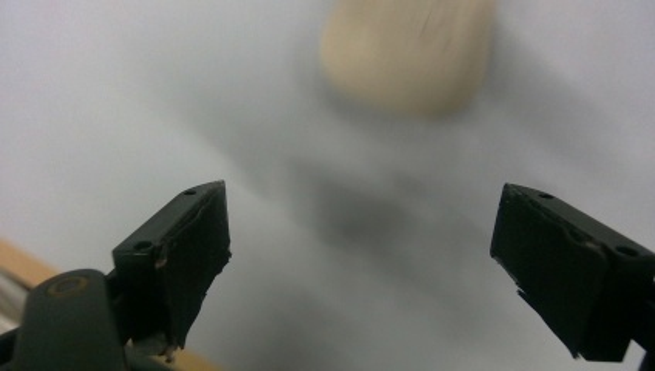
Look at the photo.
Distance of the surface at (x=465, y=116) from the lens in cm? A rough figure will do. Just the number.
13
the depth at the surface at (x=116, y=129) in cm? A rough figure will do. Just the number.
13
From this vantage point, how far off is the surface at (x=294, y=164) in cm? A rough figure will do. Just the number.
13
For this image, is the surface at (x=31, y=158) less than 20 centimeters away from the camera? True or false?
true
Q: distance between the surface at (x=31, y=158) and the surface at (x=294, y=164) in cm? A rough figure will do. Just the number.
10
